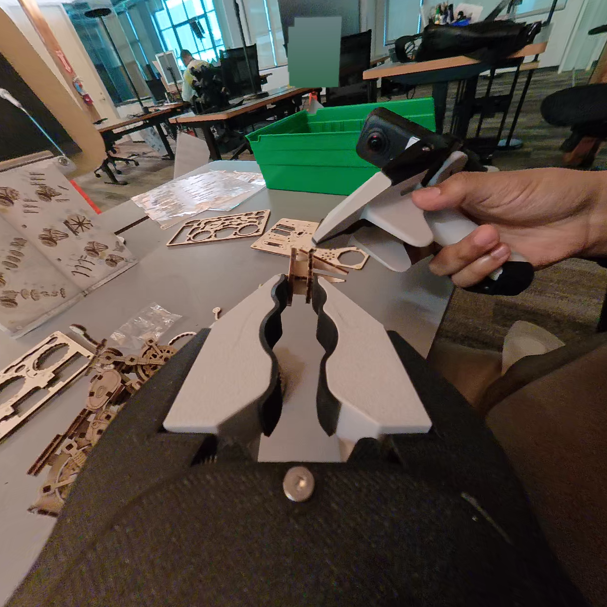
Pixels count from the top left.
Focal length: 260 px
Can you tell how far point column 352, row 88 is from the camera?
The camera is 274.1cm from point column 352, row 88.
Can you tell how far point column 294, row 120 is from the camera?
The camera is 58.6cm from point column 294, row 120.
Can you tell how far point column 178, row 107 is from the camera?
The camera is 371.0cm from point column 178, row 107.
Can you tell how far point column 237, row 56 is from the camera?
The camera is 264.1cm from point column 237, row 56.
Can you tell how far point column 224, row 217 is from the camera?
The camera is 48.6cm from point column 224, row 217.
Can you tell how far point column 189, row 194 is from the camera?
The camera is 62.0cm from point column 189, row 194.
